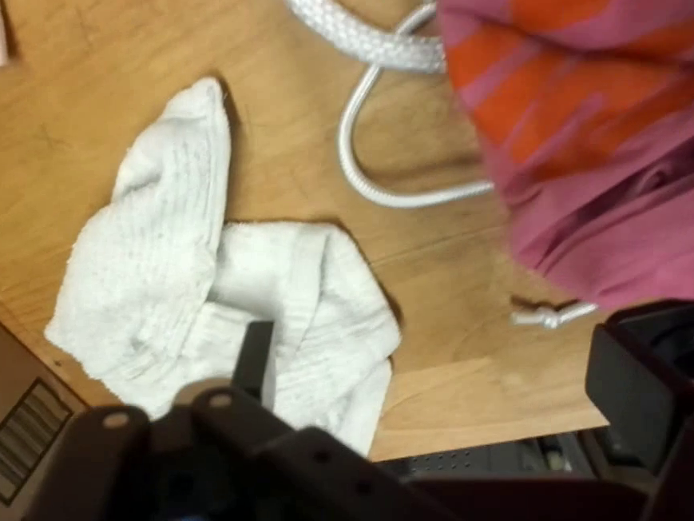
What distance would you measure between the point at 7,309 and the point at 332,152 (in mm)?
257

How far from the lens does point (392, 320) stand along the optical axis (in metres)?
0.314

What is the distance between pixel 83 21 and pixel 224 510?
0.777 ft

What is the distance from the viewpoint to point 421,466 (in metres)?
1.158

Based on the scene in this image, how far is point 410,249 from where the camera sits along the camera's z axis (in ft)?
0.994

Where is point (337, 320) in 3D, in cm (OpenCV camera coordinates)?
(-0.5, 3.2, 31.5)

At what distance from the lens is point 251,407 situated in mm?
113

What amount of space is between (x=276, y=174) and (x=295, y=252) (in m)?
0.041

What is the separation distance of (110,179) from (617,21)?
0.805 ft

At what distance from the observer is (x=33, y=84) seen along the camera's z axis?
0.932 feet

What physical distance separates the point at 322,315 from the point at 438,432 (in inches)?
4.91

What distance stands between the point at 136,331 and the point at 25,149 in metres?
0.114

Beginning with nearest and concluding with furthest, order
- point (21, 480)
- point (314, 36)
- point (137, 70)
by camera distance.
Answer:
point (314, 36) → point (137, 70) → point (21, 480)

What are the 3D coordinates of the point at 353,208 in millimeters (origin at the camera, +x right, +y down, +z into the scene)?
(3, -26, 294)

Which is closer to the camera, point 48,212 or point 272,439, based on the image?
point 272,439

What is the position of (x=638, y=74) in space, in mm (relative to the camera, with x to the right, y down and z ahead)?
(97, -62, 200)

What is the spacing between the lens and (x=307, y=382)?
31.2 centimetres

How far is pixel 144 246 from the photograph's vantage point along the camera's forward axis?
0.287 metres

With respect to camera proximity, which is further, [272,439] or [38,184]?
[38,184]

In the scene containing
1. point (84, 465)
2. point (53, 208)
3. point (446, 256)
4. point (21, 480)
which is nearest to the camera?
point (84, 465)

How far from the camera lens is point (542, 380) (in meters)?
0.338

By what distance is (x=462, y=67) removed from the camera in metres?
0.218
